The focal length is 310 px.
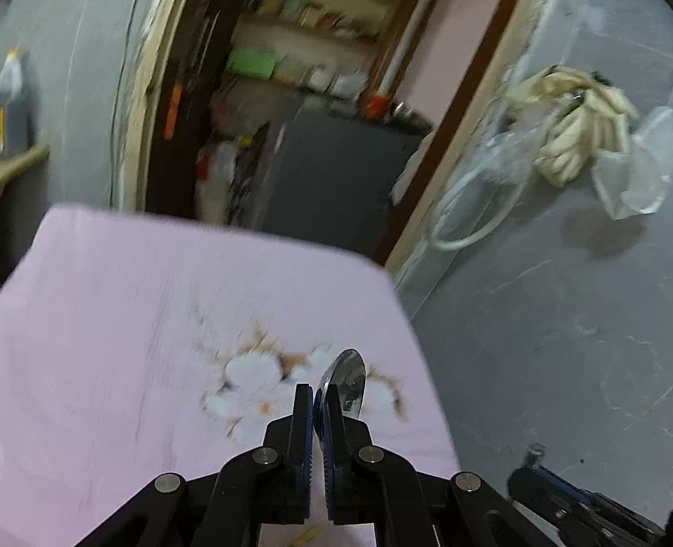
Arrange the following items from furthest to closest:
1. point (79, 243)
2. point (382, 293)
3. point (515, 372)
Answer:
1. point (515, 372)
2. point (382, 293)
3. point (79, 243)

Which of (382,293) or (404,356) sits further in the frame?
(382,293)

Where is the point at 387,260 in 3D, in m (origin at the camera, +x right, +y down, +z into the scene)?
(0.144, -0.037, 0.886)

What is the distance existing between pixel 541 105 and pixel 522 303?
16.48 inches

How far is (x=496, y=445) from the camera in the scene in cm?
52.3

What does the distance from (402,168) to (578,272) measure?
74.4cm

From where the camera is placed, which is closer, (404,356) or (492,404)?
(404,356)

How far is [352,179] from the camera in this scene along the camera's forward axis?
1058 mm

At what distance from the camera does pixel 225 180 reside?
144.6 centimetres

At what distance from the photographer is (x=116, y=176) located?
54.8cm

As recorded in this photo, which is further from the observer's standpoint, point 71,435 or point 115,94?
point 115,94

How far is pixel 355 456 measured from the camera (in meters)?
0.073

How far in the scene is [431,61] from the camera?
1.169m

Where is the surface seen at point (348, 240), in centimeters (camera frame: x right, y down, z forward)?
(4.6, -12.8, 121.1)

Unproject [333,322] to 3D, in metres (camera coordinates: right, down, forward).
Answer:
(-0.003, 0.054, 0.342)

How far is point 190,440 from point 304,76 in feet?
6.012

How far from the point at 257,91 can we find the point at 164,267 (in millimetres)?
1631

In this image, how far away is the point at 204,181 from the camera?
1.415 m

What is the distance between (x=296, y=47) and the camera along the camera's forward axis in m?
1.475

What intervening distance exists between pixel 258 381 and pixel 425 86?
4.642 feet

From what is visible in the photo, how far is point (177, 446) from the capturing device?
0.580ft

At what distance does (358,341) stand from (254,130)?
1623mm

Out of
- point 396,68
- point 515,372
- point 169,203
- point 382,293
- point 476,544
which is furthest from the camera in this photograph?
point 396,68
